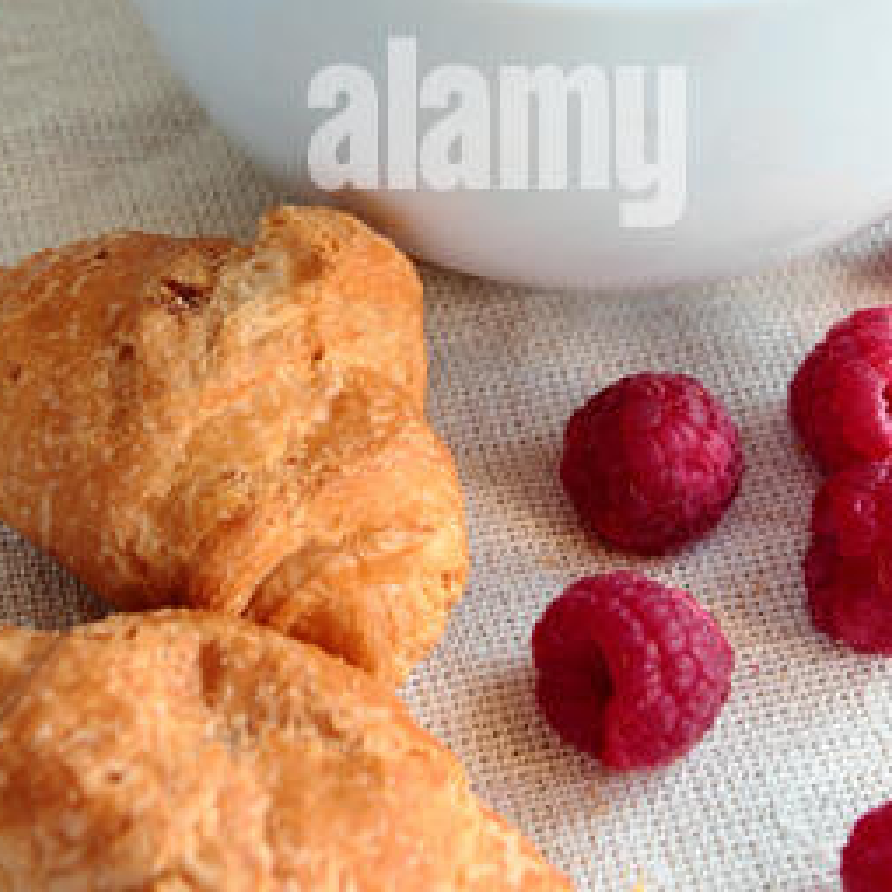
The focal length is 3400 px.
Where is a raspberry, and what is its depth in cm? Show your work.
Pixel: (631, 669)
Opposite edges: (547, 610), (708, 725)
Size in pixels = √((708 − 547)² + (725 − 610)²) = 198 px
True size ≈ 1.9 cm
Depth = focal length × true size ÷ size in pixels = 3400 × 1.9 ÷ 198 = 32.6 cm
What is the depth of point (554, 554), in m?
0.349
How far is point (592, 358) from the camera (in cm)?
36.9
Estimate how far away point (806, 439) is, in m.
0.356
